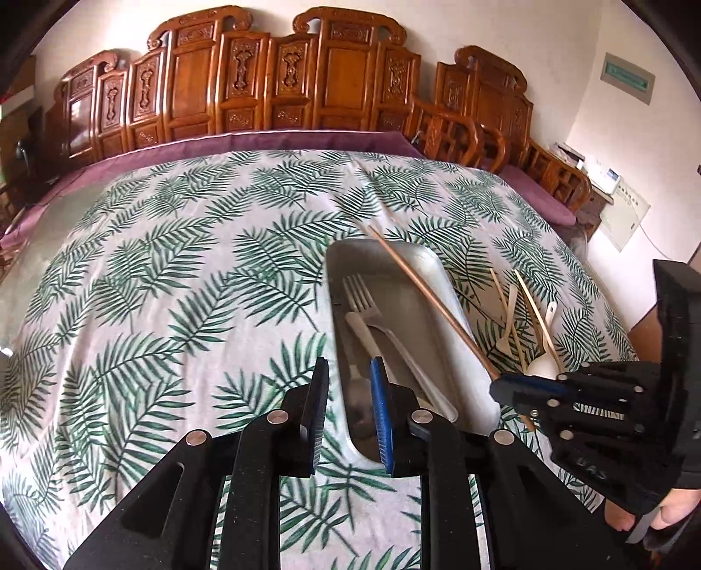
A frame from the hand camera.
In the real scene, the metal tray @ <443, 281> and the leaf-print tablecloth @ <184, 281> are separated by 28.4 centimeters, point to point.
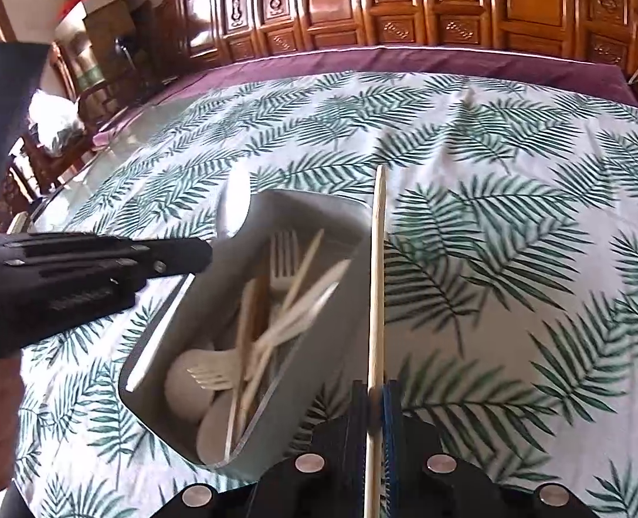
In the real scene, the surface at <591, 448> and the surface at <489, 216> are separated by 20.6 centimeters, point to point.
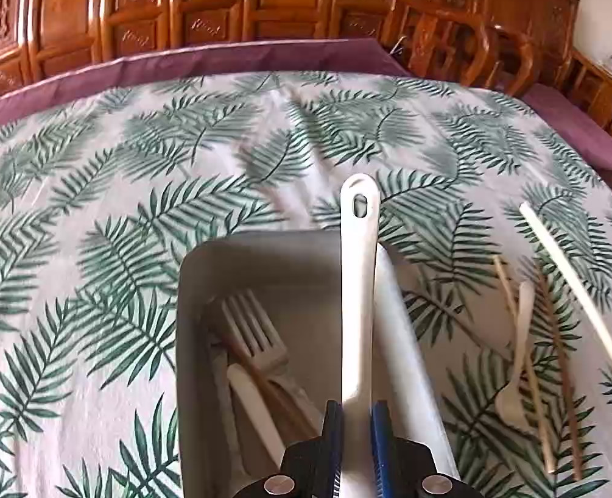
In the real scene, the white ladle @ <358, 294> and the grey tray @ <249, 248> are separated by 10.6 centimeters, point to point.
